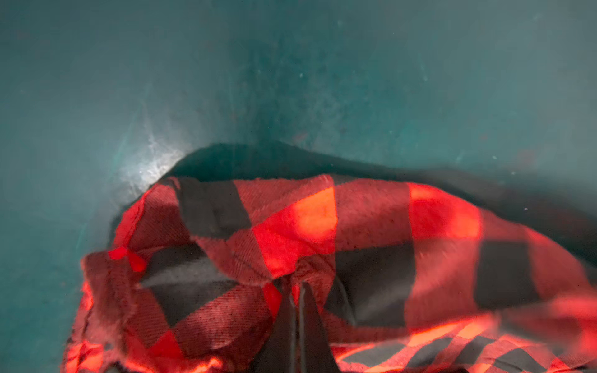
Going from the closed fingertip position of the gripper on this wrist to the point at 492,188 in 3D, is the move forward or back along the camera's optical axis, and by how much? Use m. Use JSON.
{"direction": "forward", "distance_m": 0.031}

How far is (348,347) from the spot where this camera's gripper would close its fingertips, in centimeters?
3.3

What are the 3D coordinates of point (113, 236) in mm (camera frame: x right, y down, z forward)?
(-84, 24, 96)

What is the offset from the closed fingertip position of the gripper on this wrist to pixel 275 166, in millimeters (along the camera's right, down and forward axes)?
(-8, -57, 0)

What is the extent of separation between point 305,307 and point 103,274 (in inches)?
2.97

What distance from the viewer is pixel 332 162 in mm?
98

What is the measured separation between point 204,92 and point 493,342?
198 millimetres

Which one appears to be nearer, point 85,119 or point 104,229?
point 85,119

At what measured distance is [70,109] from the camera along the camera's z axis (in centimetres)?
7.1

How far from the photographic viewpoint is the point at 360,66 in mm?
81

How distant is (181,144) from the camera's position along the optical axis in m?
0.08

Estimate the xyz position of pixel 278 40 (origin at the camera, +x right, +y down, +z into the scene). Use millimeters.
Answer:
(-6, -46, 73)

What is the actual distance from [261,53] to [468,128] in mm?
103

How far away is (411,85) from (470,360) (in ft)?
0.54

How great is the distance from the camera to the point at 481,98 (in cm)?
9.6

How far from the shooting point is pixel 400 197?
0.10 m

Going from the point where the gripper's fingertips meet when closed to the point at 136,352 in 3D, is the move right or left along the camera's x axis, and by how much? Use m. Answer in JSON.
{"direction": "left", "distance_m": 0.056}

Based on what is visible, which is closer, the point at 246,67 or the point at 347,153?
the point at 246,67

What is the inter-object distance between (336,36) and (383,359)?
0.493ft

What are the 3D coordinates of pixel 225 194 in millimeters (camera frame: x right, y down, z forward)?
(-29, 5, 85)

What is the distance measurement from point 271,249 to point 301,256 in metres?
0.01

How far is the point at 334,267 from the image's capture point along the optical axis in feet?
0.32

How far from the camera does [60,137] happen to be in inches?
2.94

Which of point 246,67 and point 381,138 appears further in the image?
point 381,138

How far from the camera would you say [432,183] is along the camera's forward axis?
0.12 metres
